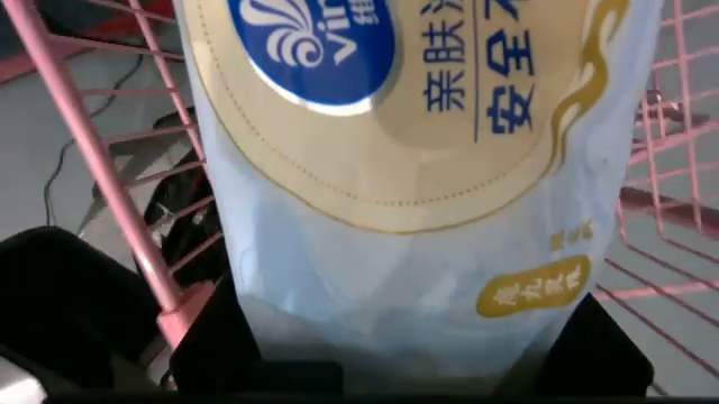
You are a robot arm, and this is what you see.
range to the point at (164, 290): 155 mm
range to the point at (60, 81): 131 mm
range to the point at (145, 71): 853 mm
